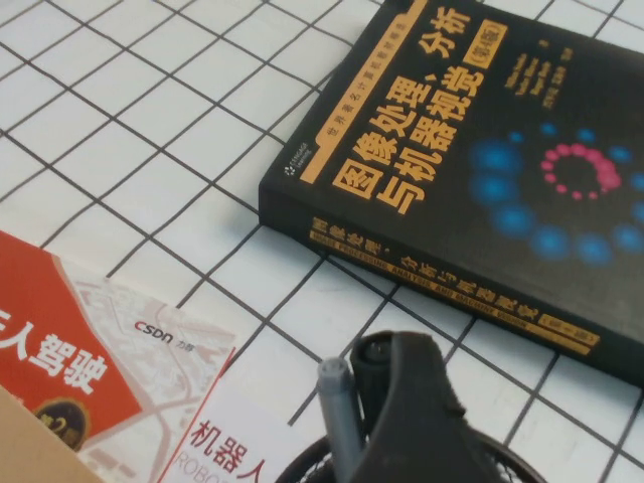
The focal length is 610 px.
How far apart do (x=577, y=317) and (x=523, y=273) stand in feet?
0.088

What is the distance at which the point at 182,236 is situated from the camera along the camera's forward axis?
298 millimetres

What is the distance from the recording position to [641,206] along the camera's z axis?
0.276 metres

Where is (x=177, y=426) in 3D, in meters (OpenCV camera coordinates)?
(-0.055, 0.070, 0.244)

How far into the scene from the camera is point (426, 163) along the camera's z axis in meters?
0.286

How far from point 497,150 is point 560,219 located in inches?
1.79

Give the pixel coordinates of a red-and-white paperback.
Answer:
[60, 373]

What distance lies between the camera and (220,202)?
12.25 inches

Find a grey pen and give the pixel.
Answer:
[338, 403]

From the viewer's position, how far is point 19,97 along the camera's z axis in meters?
0.346

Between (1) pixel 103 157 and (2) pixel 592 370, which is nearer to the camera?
(2) pixel 592 370

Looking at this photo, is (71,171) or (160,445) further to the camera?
(71,171)

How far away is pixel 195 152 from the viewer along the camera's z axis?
12.95 inches

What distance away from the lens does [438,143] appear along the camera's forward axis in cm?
29.3

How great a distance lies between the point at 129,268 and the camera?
0.285 metres

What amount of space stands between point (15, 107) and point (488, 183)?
258 millimetres

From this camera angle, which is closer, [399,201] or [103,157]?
[399,201]

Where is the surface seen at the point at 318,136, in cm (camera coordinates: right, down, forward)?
(0.1, -5.5, 29.4)

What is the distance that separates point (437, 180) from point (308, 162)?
0.060m
